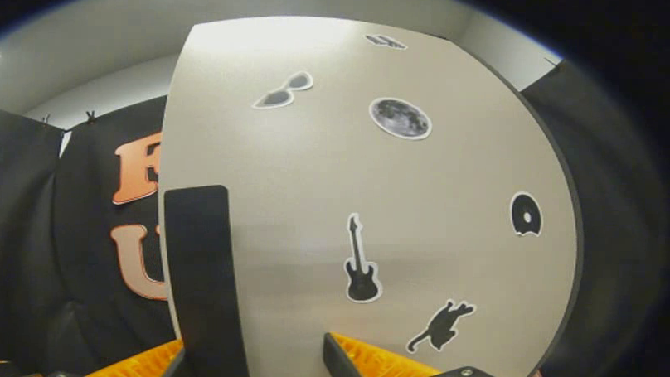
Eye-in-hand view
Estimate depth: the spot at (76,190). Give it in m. It's 0.56 m away.
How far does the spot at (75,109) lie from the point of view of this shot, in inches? About 27 in.
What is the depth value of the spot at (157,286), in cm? About 50 cm.
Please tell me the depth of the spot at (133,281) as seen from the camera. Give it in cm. 48 cm from the camera.
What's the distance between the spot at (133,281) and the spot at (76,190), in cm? About 44 cm, straight-line.
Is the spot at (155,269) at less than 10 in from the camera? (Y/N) N
